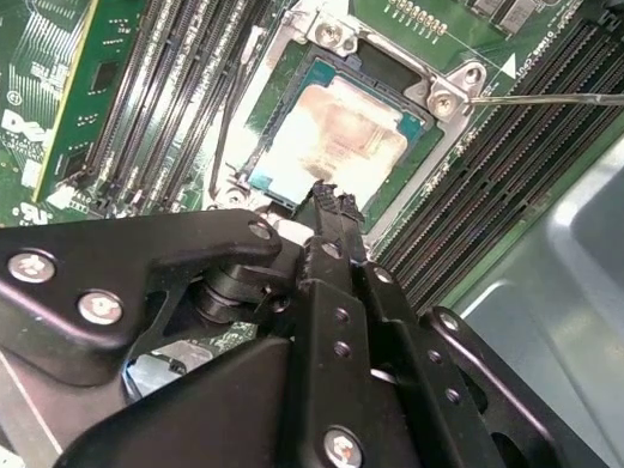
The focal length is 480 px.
Point (x=76, y=414) closer than 40 millimetres to the lens?
=> No.
Point (x=503, y=321) further away than point (x=376, y=346)?
=> Yes.
Tell me the distance between the camera and point (x=92, y=225). I need it in mm. Use a full sentence.
=> From the look of it, point (x=92, y=225) is 83 millimetres from the camera.
which one closer to camera, point (x=157, y=135) or point (x=95, y=266)? Use a full sentence.
=> From the camera's viewpoint, the closer of point (x=157, y=135) and point (x=95, y=266) is point (x=95, y=266).
Distance of point (x=2, y=196) from camera < 100 millimetres?
=> No.
